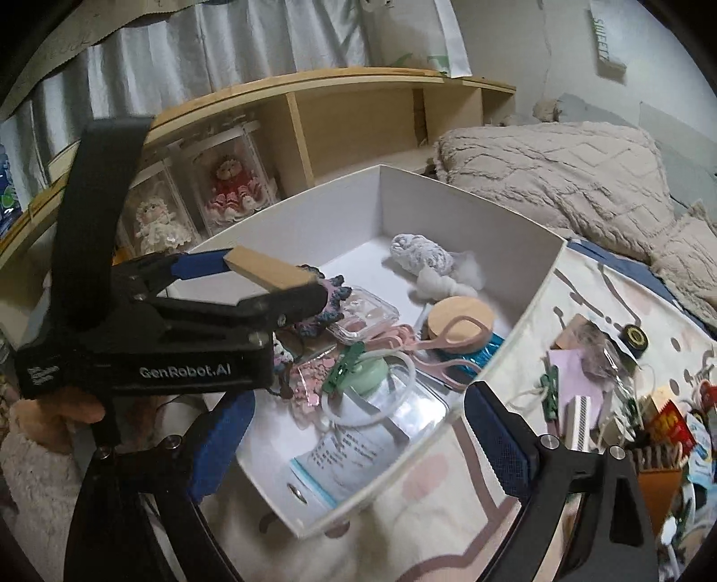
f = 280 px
[request] The spot at pixel x=262, y=134 further away than the spot at pixel x=477, y=397? (yes/no)
[reply] Yes
[request] What is the distance between the camera and the spot at pixel x=488, y=397, in mm?
[reply] 94 millimeters
[request] What distance separates the spot at pixel x=444, y=378 from the camera, in mm?
[reply] 244 millimeters
[request] does the spot at pixel x=247, y=402 sit closer to the lens than the spot at pixel x=406, y=168 does
(yes/no)
[reply] Yes
[request] How far is the spot at pixel x=434, y=454 from where the picture was taken, in mm?
[reply] 204 millimeters
[request] Length of the straight line joining the spot at pixel x=247, y=402 and the spot at pixel x=477, y=397, in mm?
[reply] 94 millimeters
[request] Distance between the spot at pixel x=444, y=378 and the spot at pixel x=488, y=397 please
(Unit: mm)
[reply] 155 millimeters
